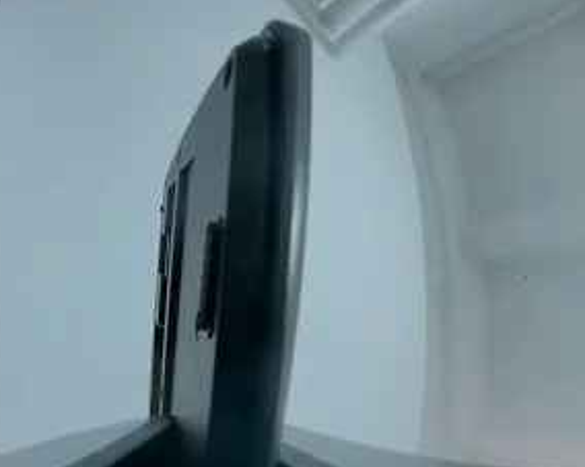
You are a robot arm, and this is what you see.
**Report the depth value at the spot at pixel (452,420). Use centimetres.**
201 cm.

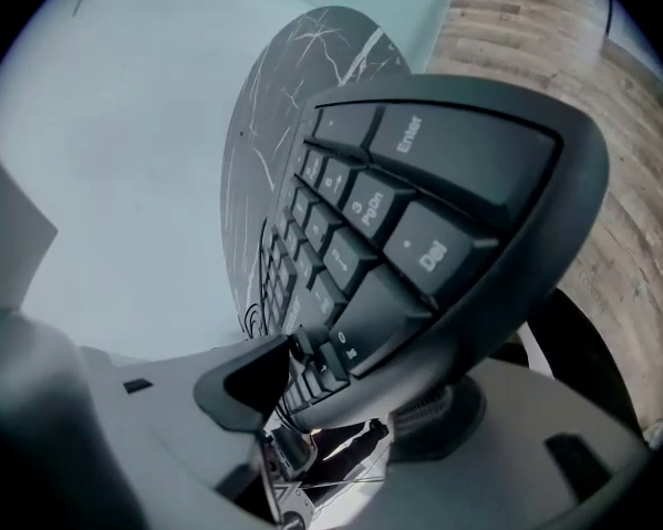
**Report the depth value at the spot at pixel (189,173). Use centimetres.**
49 cm.

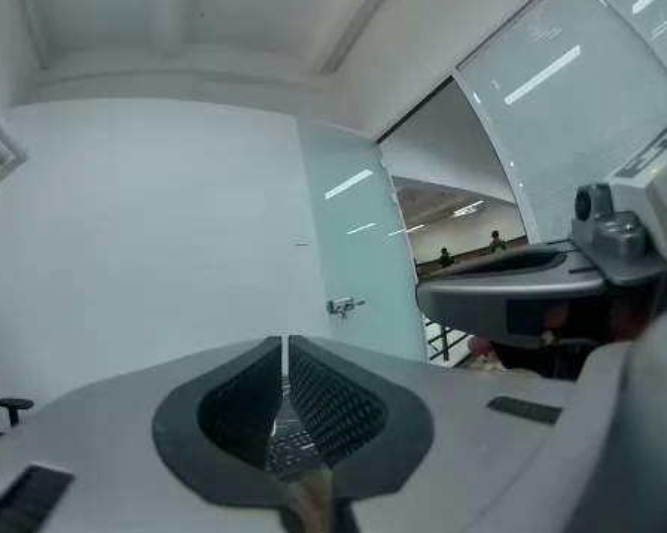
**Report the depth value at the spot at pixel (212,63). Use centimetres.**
135 cm.

